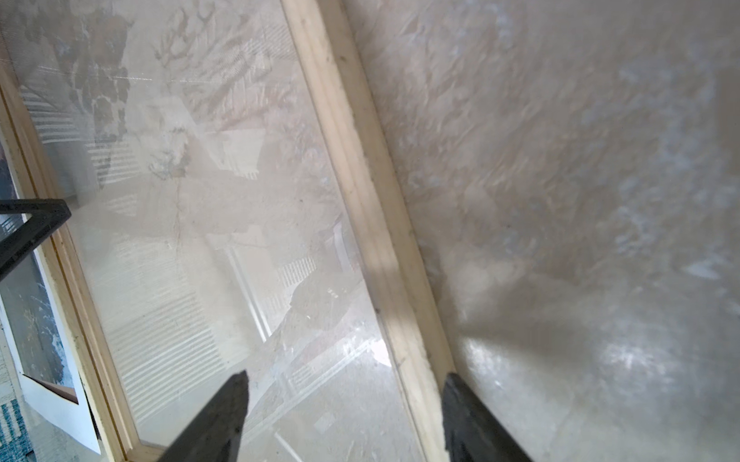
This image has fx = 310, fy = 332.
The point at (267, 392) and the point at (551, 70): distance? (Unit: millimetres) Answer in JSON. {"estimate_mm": 187}
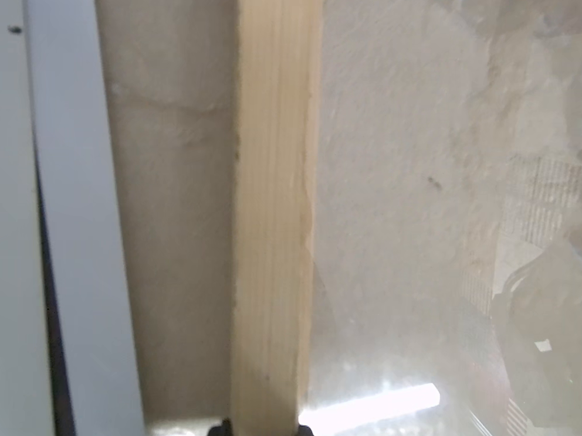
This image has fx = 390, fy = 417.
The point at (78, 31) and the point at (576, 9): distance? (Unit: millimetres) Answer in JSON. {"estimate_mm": 120}
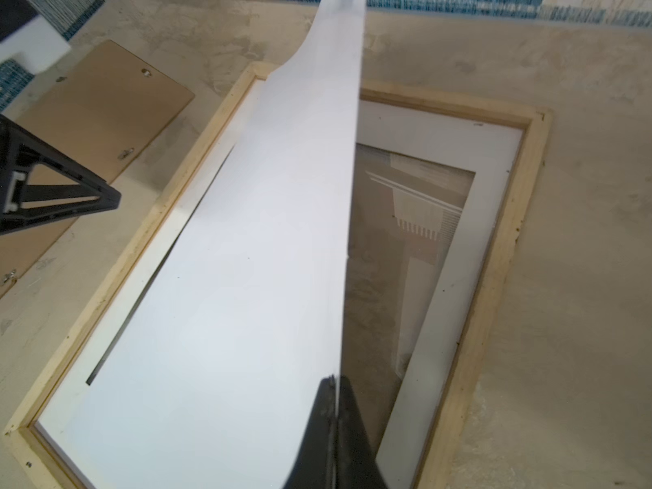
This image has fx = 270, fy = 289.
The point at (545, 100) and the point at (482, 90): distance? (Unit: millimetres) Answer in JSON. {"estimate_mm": 56}
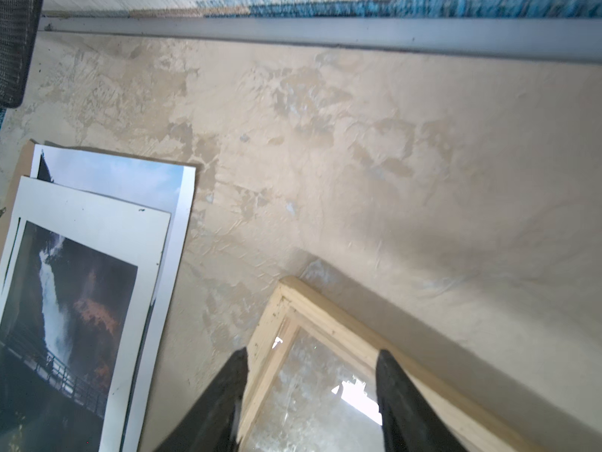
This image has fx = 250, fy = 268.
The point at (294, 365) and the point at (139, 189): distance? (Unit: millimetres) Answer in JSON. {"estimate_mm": 208}
